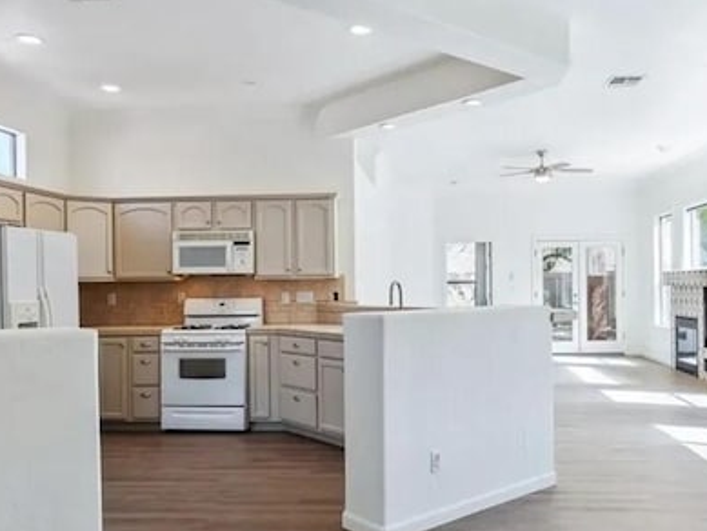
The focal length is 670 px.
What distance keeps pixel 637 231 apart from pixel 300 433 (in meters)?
8.16

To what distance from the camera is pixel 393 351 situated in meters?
3.35

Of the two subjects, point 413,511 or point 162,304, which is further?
point 162,304

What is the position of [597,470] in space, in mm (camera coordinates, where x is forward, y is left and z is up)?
(4381, -1666, -1400)

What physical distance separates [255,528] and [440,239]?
29.4ft

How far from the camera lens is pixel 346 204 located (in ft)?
21.9

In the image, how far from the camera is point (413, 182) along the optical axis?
10.8 m

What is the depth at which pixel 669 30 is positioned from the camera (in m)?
4.40

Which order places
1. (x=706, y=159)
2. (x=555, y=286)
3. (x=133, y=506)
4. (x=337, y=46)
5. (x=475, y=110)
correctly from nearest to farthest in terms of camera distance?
(x=133, y=506)
(x=337, y=46)
(x=475, y=110)
(x=706, y=159)
(x=555, y=286)

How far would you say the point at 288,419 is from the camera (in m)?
5.90

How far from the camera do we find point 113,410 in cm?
627

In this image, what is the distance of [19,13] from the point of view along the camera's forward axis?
4510mm

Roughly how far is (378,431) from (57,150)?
4.88m

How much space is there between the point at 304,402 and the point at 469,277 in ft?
22.7

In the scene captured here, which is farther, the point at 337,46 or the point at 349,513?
the point at 337,46

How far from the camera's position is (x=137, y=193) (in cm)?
688

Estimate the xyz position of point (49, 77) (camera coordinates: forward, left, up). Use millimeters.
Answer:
(5876, 2519, 1566)

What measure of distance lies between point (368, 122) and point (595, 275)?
717 cm

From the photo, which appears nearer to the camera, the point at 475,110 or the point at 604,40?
the point at 604,40

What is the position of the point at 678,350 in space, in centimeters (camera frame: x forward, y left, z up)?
(931, -475, -124)

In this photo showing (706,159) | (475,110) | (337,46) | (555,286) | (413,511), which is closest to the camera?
(413,511)

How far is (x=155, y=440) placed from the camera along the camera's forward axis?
5.83 meters

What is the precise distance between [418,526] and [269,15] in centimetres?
327
